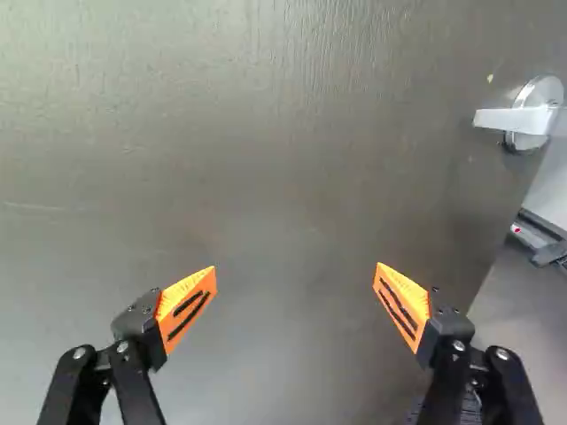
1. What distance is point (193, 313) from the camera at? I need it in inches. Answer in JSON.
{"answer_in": 6.0}
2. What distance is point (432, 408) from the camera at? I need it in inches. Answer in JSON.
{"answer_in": 3.1}
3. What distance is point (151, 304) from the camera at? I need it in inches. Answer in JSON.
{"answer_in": 4.4}
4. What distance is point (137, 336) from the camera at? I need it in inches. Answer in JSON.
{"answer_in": 4.1}
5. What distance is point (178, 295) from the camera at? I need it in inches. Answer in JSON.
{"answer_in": 5.3}
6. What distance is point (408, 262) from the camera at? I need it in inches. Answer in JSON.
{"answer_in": 11.9}
